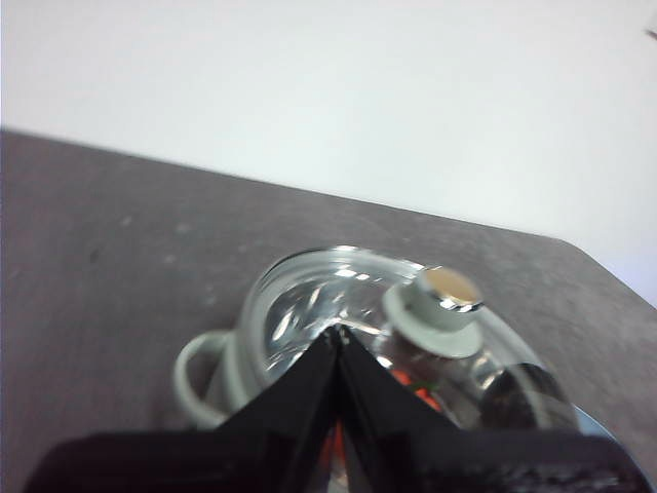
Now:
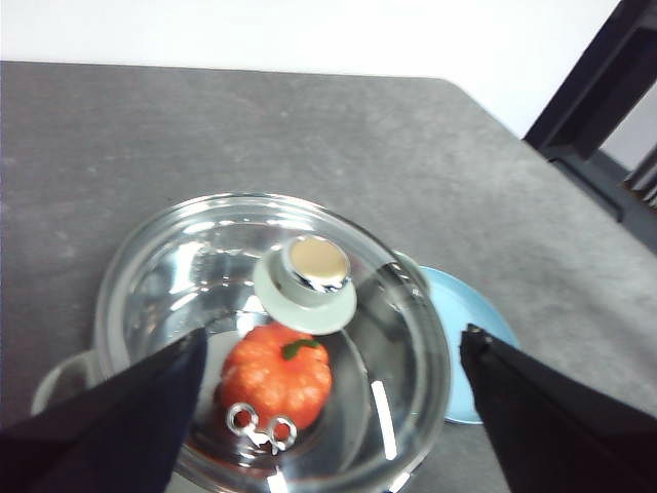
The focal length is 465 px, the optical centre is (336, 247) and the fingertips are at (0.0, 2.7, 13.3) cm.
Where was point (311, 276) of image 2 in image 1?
[444, 295]
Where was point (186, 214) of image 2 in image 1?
[329, 258]
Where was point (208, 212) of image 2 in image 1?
[349, 261]
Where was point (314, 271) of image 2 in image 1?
[447, 292]
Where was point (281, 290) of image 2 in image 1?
[411, 310]
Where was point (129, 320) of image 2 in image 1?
[267, 326]
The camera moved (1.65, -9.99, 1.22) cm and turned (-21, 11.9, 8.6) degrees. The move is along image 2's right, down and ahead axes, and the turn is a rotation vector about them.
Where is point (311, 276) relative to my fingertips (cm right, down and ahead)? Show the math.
Same point in image 1: (444, 295)
Lens distortion: small
Corrected for the turn = (444, 295) rotated by (21, -11.9, -8.6) degrees = (340, 113)
Parallax in y = 113 - 276 = -163 px
Pixels from centre = 113 - 247 = -134 px
Depth = (focal length · move down - pixels from centre · move ahead) / parallax = (465 · (-9.99) - (-134) · 1.22) / (-163) = (-4645.35 - (-163.48)) / (-163) = -4481.87 / (-163) = 27.5 cm
Right of the camera = (x - centre x) · depth / focal length = (311 - 336) · 27.5 / 465 = -1.5 cm
Down from the camera = (y - centre y) · depth / focal length = (276 - 247) · 27.5 / 465 = 1.7 cm
Offset = (right, down, depth) - fingertips = (-1.5, 1.7, 27.5) - (0.0, 2.7, 13.3) = (-1.5, -1.0, 14.2) cm
If I closed now, would that point be between the fingertips? no
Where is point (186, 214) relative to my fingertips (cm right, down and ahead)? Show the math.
Same point in image 1: (329, 258)
Lens distortion: small
Corrected for the turn = (329, 258) rotated by (21, -11.9, -8.6) degrees = (215, 88)
Parallax in y = 88 - 214 = -126 px
Pixels from centre = 88 - 247 = -159 px
Depth = (focal length · move down - pixels from centre · move ahead) / parallax = (465 · (-9.99) - (-159) · 1.22) / (-126) = (-4645.35 - (-193.98)) / (-126) = -4451.37 / (-126) = 35.3 cm
Right of the camera = (x - centre x) · depth / focal length = (186 - 336) · 35.3 / 465 = -11.4 cm
Down from the camera = (y - centre y) · depth / focal length = (214 - 247) · 35.3 / 465 = -2.5 cm
Offset = (right, down, depth) - fingertips = (-11.4, -2.5, 35.3) - (0.0, 2.7, 13.3) = (-11.4, -5.2, 22.0) cm
If I closed now, would that point be between the fingertips? no
